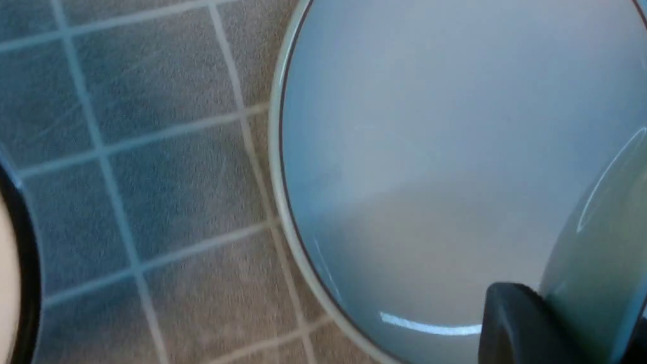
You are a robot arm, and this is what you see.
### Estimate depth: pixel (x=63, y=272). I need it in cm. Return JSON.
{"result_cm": 17.2}

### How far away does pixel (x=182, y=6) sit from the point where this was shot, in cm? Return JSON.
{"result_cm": 18.3}

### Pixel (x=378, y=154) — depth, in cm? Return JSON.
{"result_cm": 20.0}

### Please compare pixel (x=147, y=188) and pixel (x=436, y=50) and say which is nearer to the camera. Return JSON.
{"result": "pixel (x=147, y=188)"}

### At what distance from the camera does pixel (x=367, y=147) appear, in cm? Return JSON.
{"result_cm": 19.8}

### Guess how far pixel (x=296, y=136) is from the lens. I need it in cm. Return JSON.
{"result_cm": 18.1}

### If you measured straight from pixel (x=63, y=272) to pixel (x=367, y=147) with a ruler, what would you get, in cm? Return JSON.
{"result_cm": 10.4}

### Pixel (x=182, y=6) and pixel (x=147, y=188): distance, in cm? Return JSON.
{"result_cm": 5.9}

